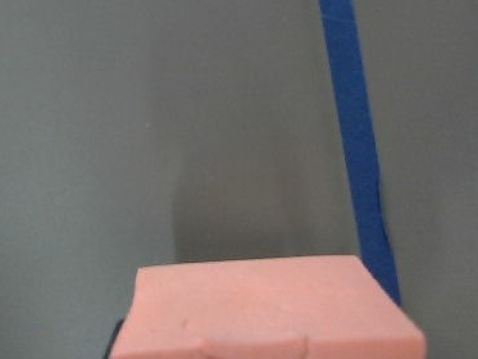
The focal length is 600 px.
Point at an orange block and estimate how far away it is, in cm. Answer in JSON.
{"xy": [274, 349], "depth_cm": 12.5}
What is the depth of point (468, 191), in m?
0.182
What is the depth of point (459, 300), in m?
0.185
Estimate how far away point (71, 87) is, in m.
0.189
